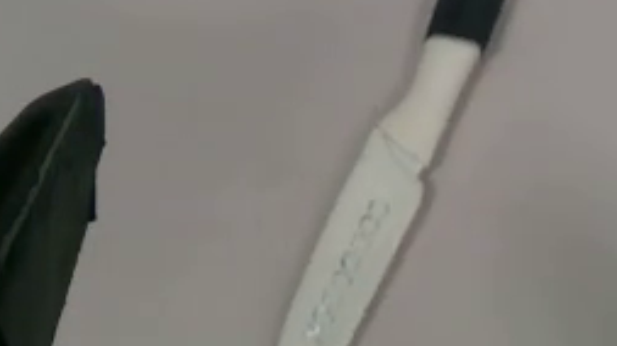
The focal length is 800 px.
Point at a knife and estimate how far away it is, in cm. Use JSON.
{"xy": [398, 169], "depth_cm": 30.8}
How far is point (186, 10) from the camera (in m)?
0.347
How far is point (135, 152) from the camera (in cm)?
33.7
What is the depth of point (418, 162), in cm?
30.7
